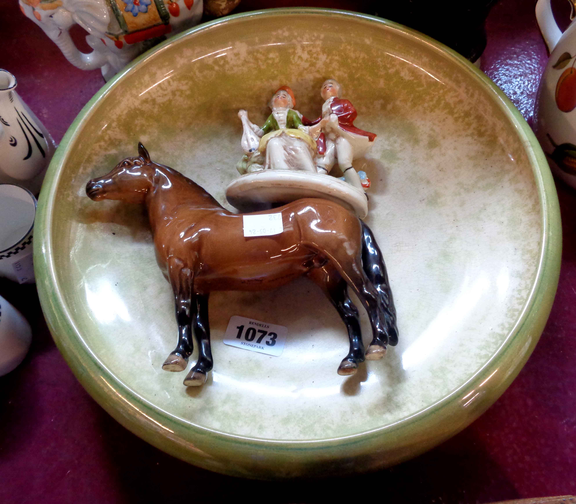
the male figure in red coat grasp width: 42 millimeters
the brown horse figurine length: 212 millimeters
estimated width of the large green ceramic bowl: 367 millimeters
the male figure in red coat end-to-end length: 81 millimeters
